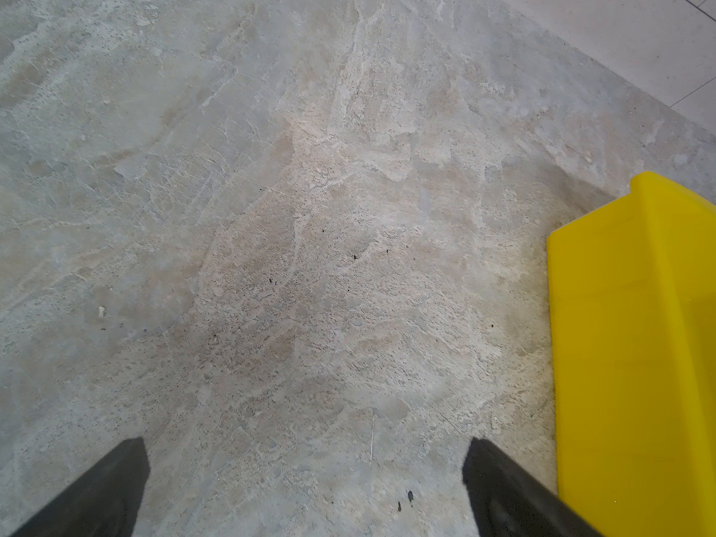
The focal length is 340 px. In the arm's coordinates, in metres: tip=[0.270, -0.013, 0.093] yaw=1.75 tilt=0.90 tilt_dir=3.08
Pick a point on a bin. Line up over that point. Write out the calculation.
Bin: at (666, 413)
Going straight down, the gripper lands at: (258, 431)
Gap right in the picture ≈ 0.191 m
Gap up in the picture ≈ 0.007 m
Picture right, in the arm's axes = (cos(yaw), sin(yaw)) = (cos(1.75), sin(1.75)) = (-0.178, 0.984)
Picture up, in the arm's axes = (-sin(yaw), cos(yaw)) = (-0.984, -0.178)
Move = gap right × picture right + gap up × picture up = 0.191 × (-0.178, 0.984) + 0.007 × (-0.984, -0.178) = (-0.041, 0.187) m
New position = tip + move = (0.270, -0.013) + (-0.041, 0.187) = (0.229, 0.174) m
Length of the move = √((-0.041)² + 0.187²) = 0.191 m
Lined up to begin with (within 0.02 m)? 0.191 ≥ 0.02, so no
